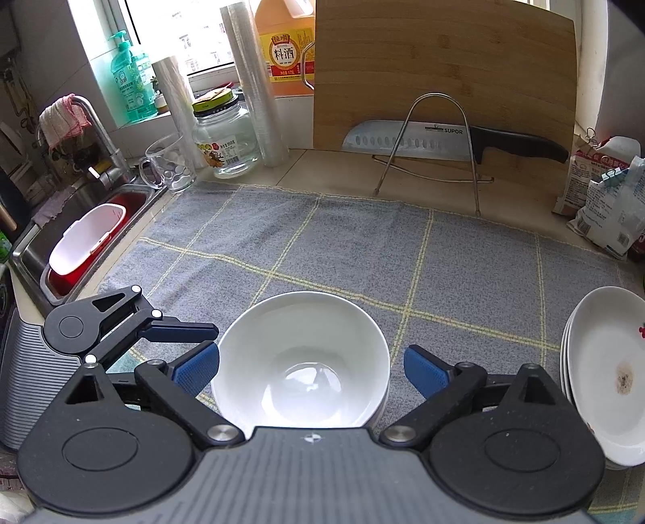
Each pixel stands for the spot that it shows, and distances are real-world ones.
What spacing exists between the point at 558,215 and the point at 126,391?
0.502 metres

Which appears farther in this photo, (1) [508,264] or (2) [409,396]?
(1) [508,264]

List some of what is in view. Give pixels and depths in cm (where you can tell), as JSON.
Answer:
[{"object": "knife", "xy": [444, 139], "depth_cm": 31.3}, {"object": "jar", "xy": [228, 137], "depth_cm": 44.7}, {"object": "glass mug", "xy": [169, 161]}, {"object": "sink", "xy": [81, 234], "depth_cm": 55.5}, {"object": "top bowl", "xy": [300, 363], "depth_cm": 22.2}, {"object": "bamboo cutting board", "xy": [444, 77], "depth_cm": 28.1}]

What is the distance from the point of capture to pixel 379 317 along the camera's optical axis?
0.929 ft

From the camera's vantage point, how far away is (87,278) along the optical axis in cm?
41.2

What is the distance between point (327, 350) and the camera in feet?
0.710

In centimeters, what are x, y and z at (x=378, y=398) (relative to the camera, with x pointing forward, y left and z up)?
(15.3, -3.7, -6.7)

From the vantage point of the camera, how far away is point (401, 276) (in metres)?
0.308

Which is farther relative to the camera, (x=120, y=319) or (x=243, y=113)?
(x=243, y=113)

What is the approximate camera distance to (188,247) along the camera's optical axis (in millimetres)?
403

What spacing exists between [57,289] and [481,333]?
713 millimetres

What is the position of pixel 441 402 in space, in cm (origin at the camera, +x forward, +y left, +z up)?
(6.7, -3.3, -3.2)

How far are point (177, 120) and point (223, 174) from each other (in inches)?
6.04

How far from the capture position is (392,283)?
305mm

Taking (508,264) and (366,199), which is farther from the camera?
(366,199)

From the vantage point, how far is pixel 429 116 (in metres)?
0.309

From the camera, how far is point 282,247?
36.7 centimetres

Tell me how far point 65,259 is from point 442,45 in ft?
2.618
